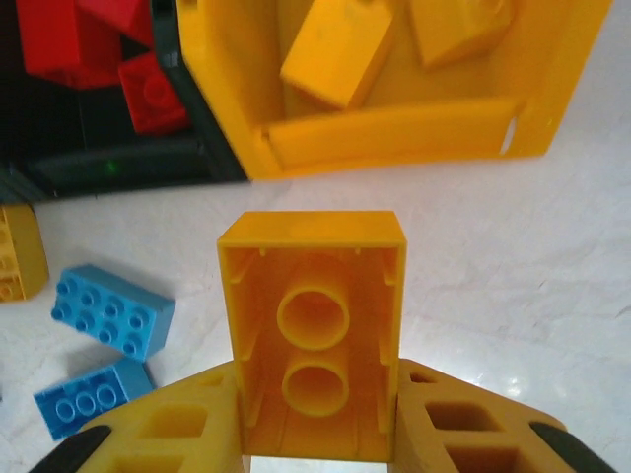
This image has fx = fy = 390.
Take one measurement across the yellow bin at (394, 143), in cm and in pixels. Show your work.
Physical size ≈ 12.4 cm
Edge pixels: (201, 90), (574, 90)
Apparent size = 574 - 201 = 373 px
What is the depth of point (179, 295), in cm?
22.4
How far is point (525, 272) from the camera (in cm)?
18.1
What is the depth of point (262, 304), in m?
0.086
